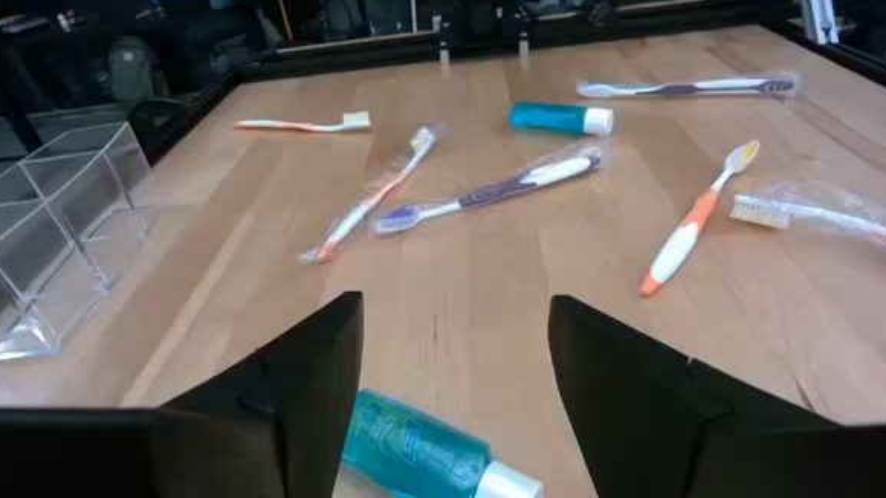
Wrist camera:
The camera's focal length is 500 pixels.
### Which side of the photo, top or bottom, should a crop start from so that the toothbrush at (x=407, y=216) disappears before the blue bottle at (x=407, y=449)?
top

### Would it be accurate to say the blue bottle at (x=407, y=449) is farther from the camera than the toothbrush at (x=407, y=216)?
no

